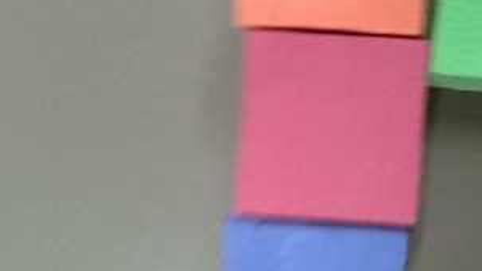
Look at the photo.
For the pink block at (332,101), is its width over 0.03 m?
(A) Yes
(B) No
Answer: (A)
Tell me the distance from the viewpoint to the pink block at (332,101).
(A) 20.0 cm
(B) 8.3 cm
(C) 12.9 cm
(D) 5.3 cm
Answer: (A)
